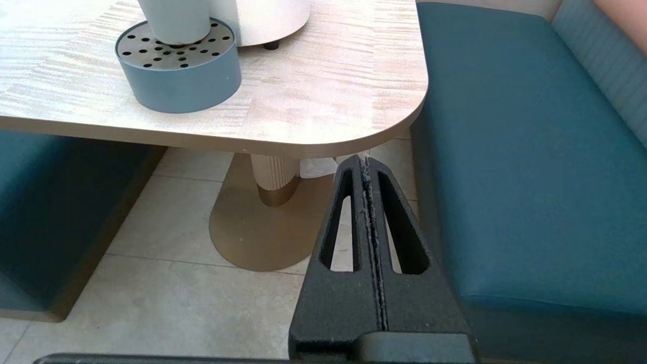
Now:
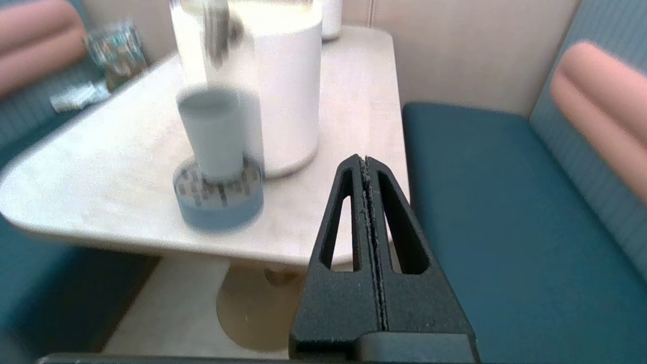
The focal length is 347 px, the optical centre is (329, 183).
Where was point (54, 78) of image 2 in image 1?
out of view
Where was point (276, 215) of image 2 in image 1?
[257, 91]
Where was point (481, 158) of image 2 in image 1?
[499, 62]
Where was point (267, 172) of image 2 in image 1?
[243, 40]
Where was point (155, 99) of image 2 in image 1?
out of view
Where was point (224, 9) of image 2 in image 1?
out of view
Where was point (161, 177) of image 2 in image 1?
[109, 49]
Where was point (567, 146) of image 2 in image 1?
[597, 48]
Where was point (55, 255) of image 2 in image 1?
[15, 167]
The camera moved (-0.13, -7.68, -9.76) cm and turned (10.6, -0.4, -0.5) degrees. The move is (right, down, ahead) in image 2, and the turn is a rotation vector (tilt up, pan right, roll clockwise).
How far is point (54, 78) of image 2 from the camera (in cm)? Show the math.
Match in image 1: out of view, so can't triangulate
Estimated depth: about 134.6 cm
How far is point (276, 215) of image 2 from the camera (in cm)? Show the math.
Match in image 1: (257, 91)
Lens distortion: small
With the camera's turn undone = (257, 91) rotated by (-10.6, 0.4, 0.5) degrees = (262, 157)
Shift in y = 157 - 215 = -58 px
Pixels from centre = 157 - 183 = -26 px
Depth = (focal length * move down - pixels from centre * move ahead) / shift = (347 * (-7.68) - (-26) * (-9.76)) / (-58) = (-2664.96 - 253.76) / (-58) = -2918.72 / (-58) = 50.3 cm
